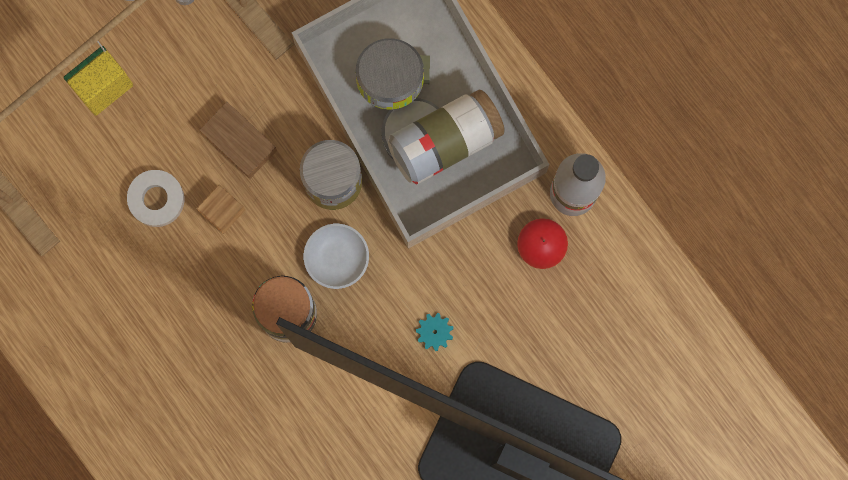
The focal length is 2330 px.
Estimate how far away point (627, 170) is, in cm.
377.6
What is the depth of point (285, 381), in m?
2.927
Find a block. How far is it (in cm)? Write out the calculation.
Position in the image: (238, 140)
Edges: (212, 116), (263, 164)
Apparent size = √((263 - 212)² + (164 - 116)²) = 70 px
Real size ≈ 8.9 cm
Depth = focal length · real size / apparent size = 2330 · 8.9 / 70 = 296.2 cm
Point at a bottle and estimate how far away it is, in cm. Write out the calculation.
Position in the image: (577, 184)
Edges: (556, 173), (598, 194)
Apparent size = √((598 - 556)² + (194 - 173)²) = 47 px
Real size ≈ 5.6 cm
Depth = focal length · real size / apparent size = 2330 · 5.6 / 47 = 277.6 cm
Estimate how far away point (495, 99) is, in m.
2.964
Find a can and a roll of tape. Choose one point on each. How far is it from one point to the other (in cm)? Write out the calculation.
Can: pixel (331, 174), depth ≈ 284.5 cm
Roll of tape: pixel (151, 182), depth ≈ 293.5 cm
Offset in the image plane ≈ 23.0 cm
Depth offset = 293.5 - 284.5 = 9.0 cm
Distance = √(offset in the image plane² + depth offset²) = √(23.0² + 9.0²) = 24.7 cm
